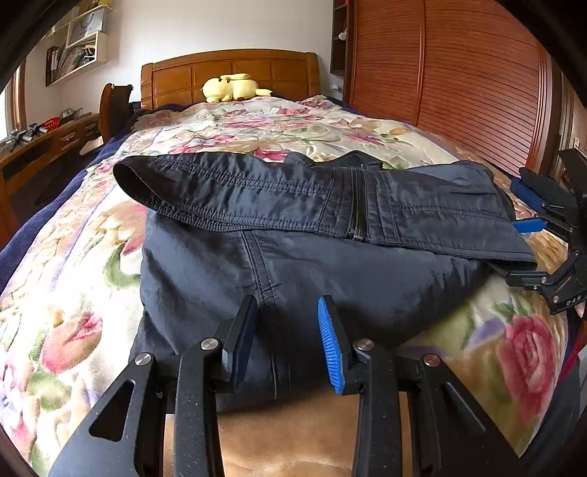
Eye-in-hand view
Prompt: Find how much deeper the wooden headboard @ (228, 70) is than the spot at (219, 145) in this image. In centimeters, please.
Response: 74.6 cm.

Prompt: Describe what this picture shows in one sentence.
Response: A dark garment lies loosely folded on a bed with a floral cover, with black and blue robot grippers around it and wooden furniture in the background.

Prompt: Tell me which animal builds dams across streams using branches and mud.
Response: Beavers build dams from branches and mud.

Prompt: how far is the yellow plush toy @ (231, 88) from the wooden headboard @ (228, 70) in real life
In centimeters, please.
Response: 32.1 cm.

Prompt: Give the depth of the spot at (179, 239) relative to the camera. In centimeters, please.
Response: 15.0 cm.

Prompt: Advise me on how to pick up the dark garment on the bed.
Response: Pinch a folded edge of the fabric firmly and lift it slowly so it doesn't snag the bed cover.

